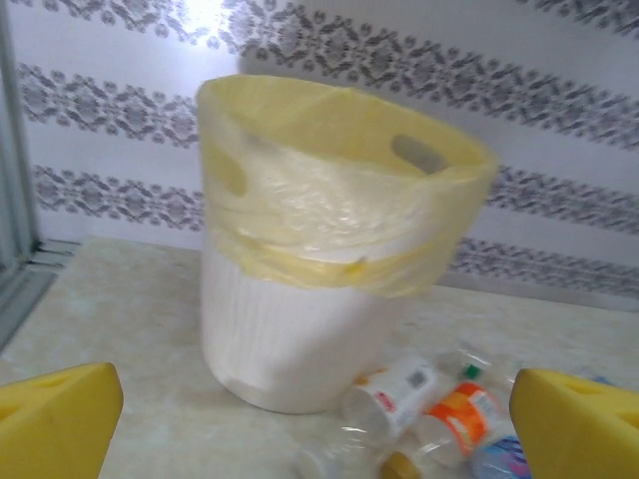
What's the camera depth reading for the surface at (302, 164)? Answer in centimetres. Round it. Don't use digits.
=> Twenty-six centimetres
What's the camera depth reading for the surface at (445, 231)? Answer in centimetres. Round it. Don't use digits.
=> Thirty-one centimetres
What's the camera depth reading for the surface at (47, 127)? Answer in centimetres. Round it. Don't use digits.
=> Fifty-one centimetres
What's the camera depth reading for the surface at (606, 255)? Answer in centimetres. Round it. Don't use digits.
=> Seventy-two centimetres
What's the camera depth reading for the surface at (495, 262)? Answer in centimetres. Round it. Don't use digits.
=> Seventy centimetres
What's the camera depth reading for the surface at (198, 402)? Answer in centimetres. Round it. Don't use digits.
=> Forty-two centimetres
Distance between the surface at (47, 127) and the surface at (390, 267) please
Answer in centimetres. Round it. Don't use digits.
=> Forty-nine centimetres
